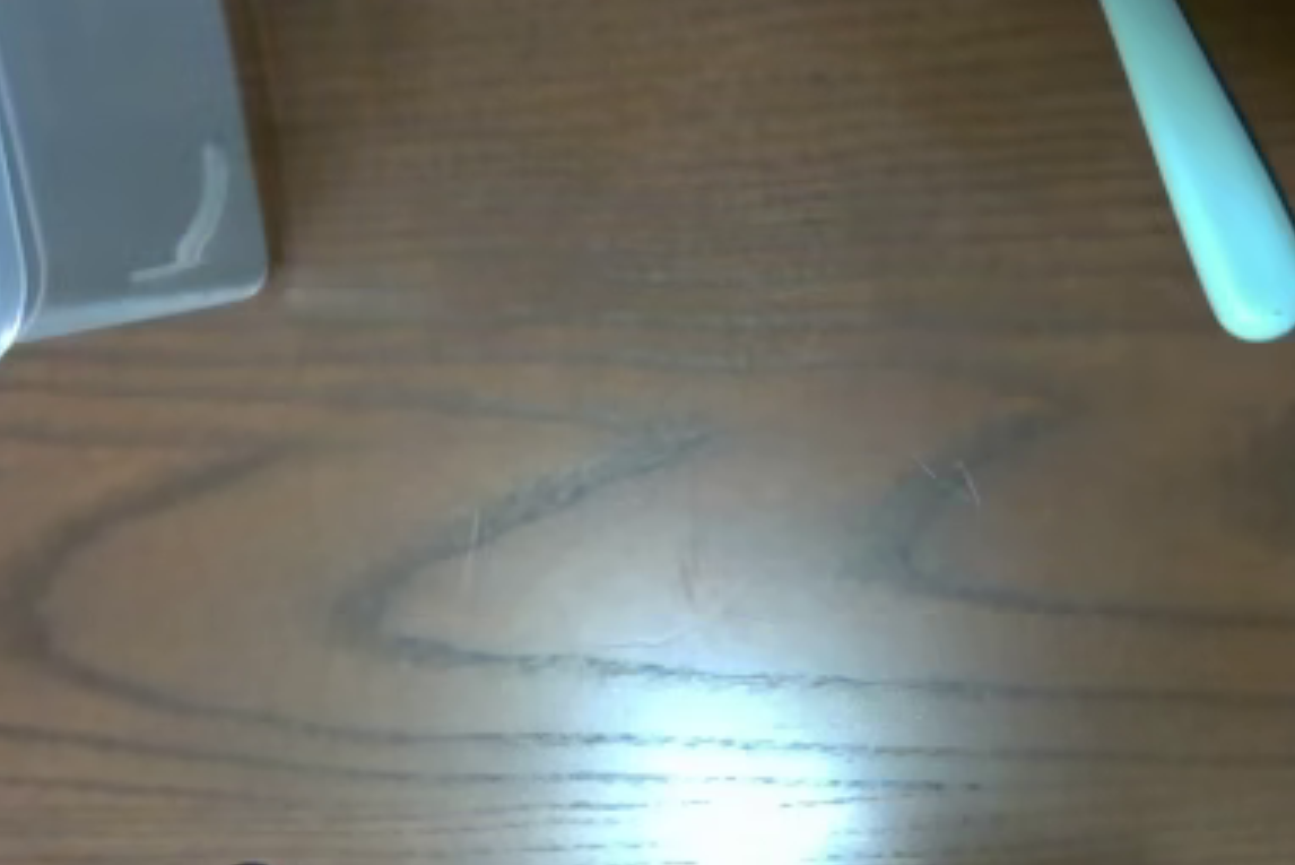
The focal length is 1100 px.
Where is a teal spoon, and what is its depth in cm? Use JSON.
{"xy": [1228, 212], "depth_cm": 23.7}
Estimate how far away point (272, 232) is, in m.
0.26
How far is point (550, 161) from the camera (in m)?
0.25
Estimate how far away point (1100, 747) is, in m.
0.28
